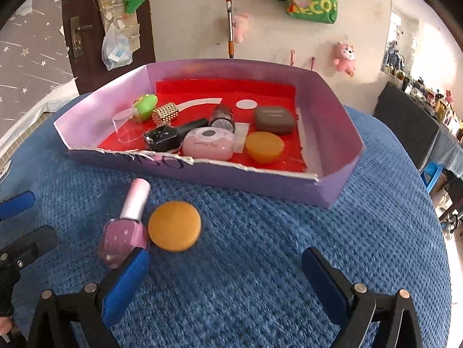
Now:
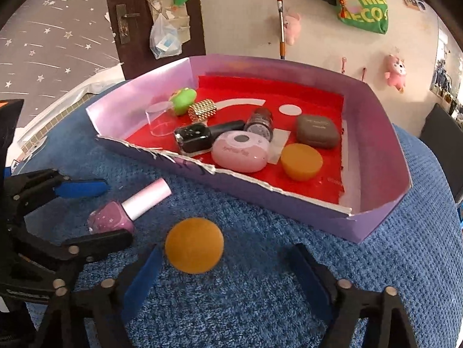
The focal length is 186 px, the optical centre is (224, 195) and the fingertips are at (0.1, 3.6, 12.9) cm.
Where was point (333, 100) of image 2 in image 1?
[285, 90]
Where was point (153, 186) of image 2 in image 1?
[139, 185]
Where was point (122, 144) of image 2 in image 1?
[96, 152]
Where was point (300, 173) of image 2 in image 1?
[266, 156]
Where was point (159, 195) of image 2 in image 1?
[146, 193]
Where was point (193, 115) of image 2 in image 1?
[157, 119]
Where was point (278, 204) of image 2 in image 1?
[252, 183]
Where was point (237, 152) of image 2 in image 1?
[207, 145]
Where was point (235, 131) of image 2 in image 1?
[201, 128]
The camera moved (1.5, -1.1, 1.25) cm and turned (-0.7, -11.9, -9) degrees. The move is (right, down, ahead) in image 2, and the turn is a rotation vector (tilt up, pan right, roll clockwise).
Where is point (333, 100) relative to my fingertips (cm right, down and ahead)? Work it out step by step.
In image 1: (285, 90)
Lens distortion: too large to triangulate
Depth by eye ≈ 21.4 cm
Right of the camera ≈ 16.1 cm
Down from the camera ≈ -14.1 cm
From the fingertips = (right, down, depth) - fingertips = (16.1, -14.1, 21.4) - (0.1, 3.6, 12.9) = (16.0, -17.7, 8.5) cm
Would closing now pinch that exact spot? no
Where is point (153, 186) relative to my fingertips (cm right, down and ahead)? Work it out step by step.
In image 1: (139, 185)
Lens distortion: too large to triangulate
Depth by eye ≈ 14.5 cm
Right of the camera ≈ -5.8 cm
Down from the camera ≈ -0.8 cm
From the fingertips = (right, down, depth) - fingertips = (-5.8, -0.8, 14.5) - (0.1, 3.6, 12.9) = (-5.9, -4.4, 1.6) cm
Would closing now pinch that exact spot? no
